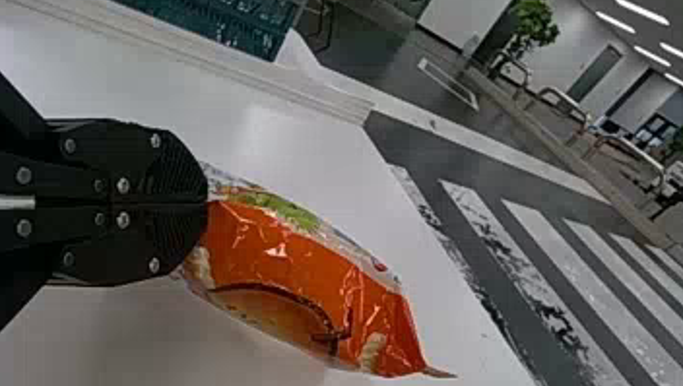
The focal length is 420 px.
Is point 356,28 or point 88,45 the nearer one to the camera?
point 88,45

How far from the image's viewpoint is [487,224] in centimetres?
284.8

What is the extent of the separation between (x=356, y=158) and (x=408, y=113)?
3.42 meters

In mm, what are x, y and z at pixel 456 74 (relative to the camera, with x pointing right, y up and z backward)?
(2065, 2120, -7579)

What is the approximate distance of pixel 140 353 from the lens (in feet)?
0.84

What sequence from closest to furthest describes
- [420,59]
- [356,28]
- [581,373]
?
[581,373], [356,28], [420,59]

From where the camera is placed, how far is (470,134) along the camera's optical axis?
4599 mm

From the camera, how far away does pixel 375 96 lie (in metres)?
3.84

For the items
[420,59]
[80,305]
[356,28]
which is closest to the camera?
[80,305]

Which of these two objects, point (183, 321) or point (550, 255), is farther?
point (550, 255)

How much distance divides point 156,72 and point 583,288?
3.10m

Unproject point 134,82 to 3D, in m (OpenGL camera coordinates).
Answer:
(-0.245, 0.131, -0.498)

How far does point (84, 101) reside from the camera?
42.7cm

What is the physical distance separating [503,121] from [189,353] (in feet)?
22.01

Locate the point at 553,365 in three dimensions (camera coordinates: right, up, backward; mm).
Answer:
(985, -802, -1934)

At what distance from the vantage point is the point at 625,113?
10.84 metres

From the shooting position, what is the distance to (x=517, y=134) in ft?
19.98

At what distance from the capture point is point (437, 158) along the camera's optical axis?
3380 mm

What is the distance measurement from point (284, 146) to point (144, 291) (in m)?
0.31

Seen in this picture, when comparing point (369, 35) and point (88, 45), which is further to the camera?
point (369, 35)

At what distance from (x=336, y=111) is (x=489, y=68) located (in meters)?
9.06

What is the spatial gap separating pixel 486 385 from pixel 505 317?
1.82 meters

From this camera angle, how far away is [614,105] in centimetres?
1086.9
